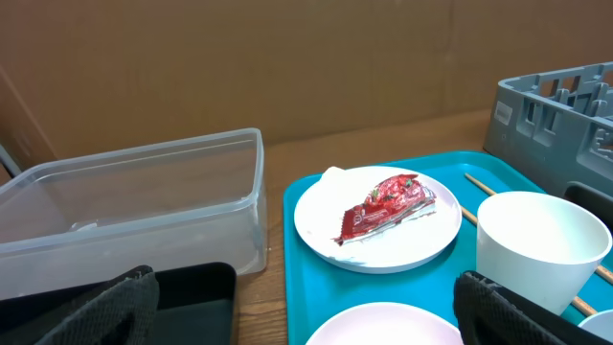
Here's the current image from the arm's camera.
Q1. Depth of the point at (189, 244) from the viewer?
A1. 28.6 cm, roughly.

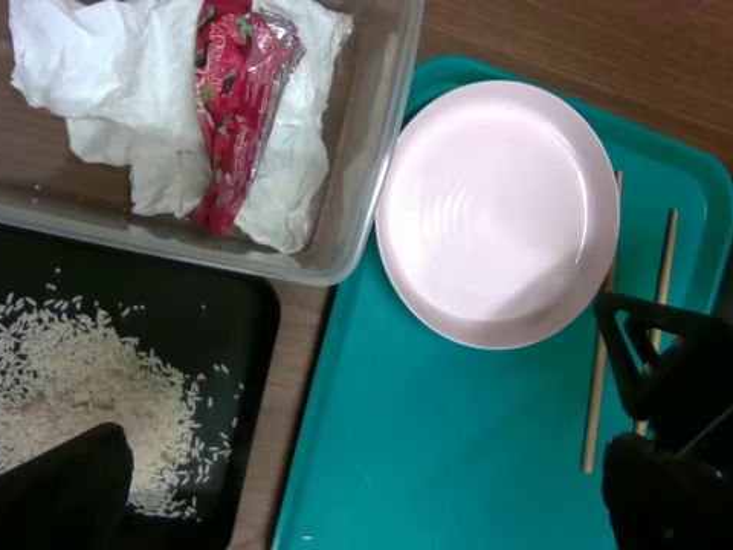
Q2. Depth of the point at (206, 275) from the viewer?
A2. 32.4 cm, roughly.

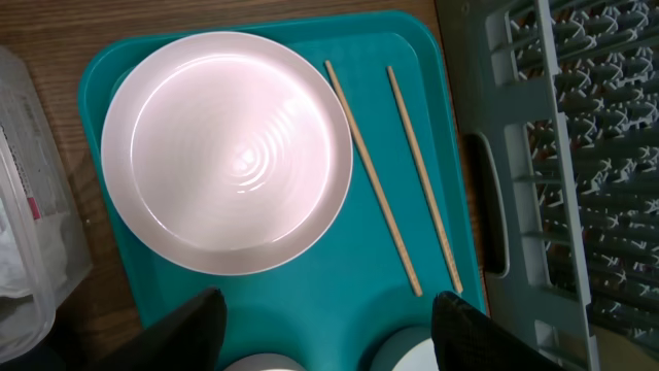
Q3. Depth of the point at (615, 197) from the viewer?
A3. 40.0 cm, roughly.

